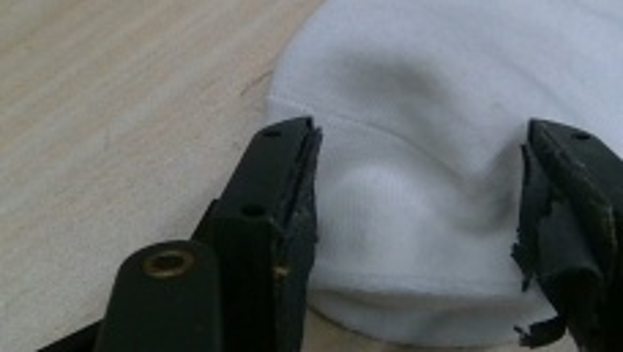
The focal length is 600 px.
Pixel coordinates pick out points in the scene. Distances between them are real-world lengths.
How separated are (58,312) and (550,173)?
0.09m

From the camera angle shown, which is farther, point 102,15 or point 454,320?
point 102,15

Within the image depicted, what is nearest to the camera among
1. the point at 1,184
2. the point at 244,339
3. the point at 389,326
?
the point at 244,339

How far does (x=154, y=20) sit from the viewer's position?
0.438 feet

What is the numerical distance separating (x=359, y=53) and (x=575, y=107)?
0.135 feet

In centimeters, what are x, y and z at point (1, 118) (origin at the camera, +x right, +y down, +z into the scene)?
(-6.1, -1.2, 12.3)

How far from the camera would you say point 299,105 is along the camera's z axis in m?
0.10

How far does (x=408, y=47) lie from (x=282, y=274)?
0.05 meters

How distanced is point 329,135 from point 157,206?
38 millimetres

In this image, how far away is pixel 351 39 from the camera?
0.327 ft

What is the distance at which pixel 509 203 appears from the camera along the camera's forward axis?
0.310 ft

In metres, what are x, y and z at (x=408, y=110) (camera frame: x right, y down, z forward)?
(0.016, -0.011, 0.098)

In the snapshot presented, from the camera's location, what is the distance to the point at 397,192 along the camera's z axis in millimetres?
96

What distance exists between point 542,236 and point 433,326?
0.02 metres

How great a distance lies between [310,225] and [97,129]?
0.06 m

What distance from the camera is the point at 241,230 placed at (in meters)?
0.07

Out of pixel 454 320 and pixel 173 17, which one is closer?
pixel 454 320

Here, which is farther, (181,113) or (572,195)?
(181,113)

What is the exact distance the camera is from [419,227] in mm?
94

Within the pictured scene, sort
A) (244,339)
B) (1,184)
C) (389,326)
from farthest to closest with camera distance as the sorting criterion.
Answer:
(1,184) → (389,326) → (244,339)

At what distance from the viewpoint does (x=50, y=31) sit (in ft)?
0.43

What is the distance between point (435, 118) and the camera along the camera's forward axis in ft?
0.32

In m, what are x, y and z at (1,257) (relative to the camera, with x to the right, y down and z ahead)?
(-0.054, 0.014, 0.111)
